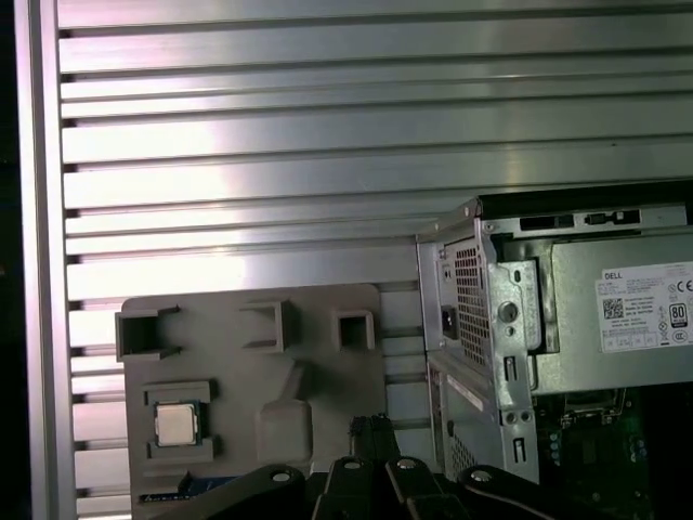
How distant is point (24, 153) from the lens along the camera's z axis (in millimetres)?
369

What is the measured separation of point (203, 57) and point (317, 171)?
14.4 cm

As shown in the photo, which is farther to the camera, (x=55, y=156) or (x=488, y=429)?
(x=55, y=156)

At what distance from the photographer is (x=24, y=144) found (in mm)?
369

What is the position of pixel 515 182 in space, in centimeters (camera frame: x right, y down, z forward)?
(15.1, -7.4, 37.9)

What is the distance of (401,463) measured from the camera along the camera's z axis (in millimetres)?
113

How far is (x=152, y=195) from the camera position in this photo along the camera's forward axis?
371 millimetres

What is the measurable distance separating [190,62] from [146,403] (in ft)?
0.970

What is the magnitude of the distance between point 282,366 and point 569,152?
317 millimetres

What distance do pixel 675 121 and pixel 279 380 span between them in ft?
1.391

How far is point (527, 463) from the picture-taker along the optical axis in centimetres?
19.8

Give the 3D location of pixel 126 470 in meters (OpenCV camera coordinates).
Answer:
(-0.188, 0.175, 0.362)

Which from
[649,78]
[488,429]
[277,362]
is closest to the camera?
[488,429]

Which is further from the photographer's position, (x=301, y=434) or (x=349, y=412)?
(x=349, y=412)

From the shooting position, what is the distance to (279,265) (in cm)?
37.1

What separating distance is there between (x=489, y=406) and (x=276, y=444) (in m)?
0.110

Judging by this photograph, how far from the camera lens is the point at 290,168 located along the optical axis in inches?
14.76

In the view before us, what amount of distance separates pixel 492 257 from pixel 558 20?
312mm

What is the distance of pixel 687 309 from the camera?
218mm

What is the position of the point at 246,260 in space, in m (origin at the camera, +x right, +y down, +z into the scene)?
(-0.087, -0.004, 0.371)

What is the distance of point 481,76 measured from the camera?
1.255 feet

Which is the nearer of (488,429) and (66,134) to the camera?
(488,429)

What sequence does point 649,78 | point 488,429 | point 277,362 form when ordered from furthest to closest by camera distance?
point 649,78 > point 277,362 > point 488,429
